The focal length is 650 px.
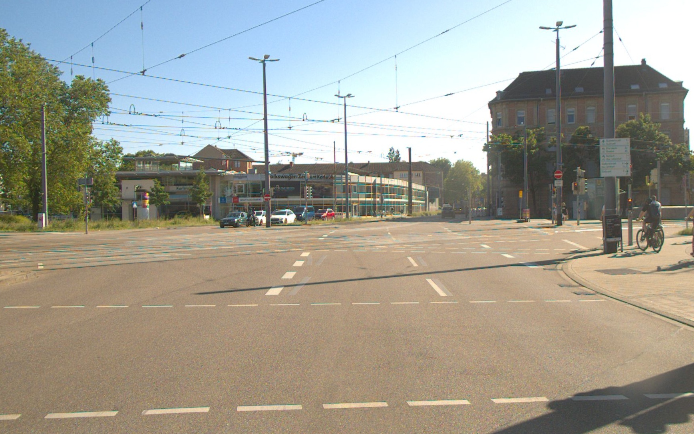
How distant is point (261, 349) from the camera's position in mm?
7318

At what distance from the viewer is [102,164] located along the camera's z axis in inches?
2992

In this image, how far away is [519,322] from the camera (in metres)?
9.31

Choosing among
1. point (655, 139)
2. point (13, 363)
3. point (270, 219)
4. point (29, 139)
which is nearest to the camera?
point (13, 363)

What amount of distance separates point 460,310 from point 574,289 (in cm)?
400

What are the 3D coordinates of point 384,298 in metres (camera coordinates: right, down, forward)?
(0.69, 1.40, 11.64)

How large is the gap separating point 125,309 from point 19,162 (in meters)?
60.9

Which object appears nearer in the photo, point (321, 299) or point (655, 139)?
point (321, 299)

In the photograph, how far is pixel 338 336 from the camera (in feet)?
26.3

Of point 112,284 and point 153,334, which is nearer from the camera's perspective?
point 153,334

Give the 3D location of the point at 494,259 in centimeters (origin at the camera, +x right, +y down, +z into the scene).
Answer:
(457, 125, 1991)

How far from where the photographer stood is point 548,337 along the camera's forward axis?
793cm

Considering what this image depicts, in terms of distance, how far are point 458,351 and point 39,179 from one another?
70.1 meters

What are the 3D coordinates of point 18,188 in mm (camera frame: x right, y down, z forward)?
(-32376, -2716, 64430)

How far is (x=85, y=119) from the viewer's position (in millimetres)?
75668

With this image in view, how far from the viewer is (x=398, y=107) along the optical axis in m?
28.6

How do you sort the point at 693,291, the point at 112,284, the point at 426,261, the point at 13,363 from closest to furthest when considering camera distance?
the point at 13,363, the point at 693,291, the point at 112,284, the point at 426,261

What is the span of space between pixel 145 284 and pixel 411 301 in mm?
5959

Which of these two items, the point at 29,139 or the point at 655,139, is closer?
the point at 29,139

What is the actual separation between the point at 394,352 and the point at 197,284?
7.57 meters

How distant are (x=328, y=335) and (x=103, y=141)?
76.2 meters

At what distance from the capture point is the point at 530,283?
14.2 meters

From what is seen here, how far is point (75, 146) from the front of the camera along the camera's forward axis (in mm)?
71779
